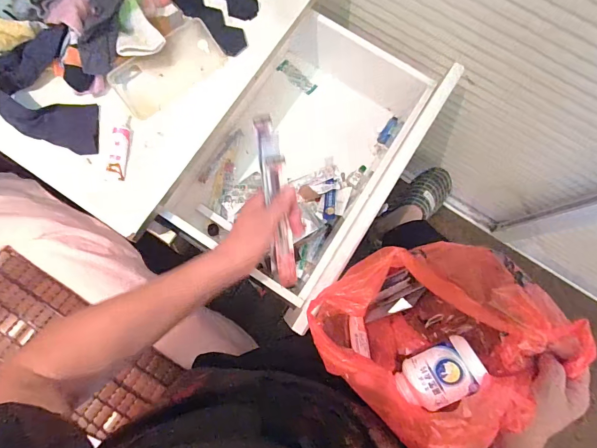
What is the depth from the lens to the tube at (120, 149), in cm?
52.2
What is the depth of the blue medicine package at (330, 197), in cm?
68.8
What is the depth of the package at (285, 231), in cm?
45.9
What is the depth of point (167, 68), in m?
0.526
